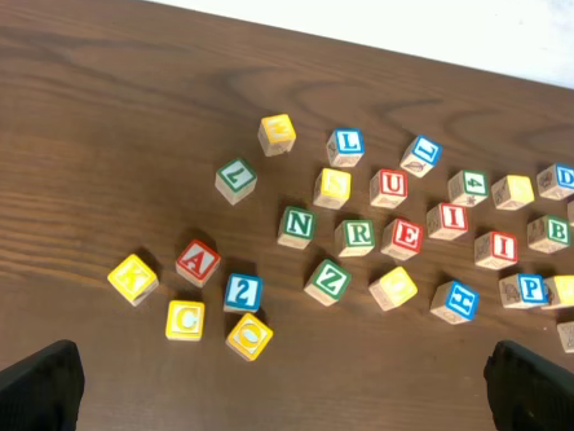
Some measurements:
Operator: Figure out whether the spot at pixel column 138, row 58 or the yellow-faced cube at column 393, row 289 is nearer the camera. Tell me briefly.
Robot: the yellow-faced cube at column 393, row 289
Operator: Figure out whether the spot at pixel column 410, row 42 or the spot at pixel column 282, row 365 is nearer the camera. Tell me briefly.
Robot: the spot at pixel column 282, row 365
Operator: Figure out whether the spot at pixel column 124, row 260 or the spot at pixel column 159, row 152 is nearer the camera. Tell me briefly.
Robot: the spot at pixel column 124, row 260
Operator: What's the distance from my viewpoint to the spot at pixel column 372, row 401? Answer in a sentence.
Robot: I'd say 390 millimetres.
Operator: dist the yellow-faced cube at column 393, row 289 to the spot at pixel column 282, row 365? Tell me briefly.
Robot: Best guess: 127 millimetres.
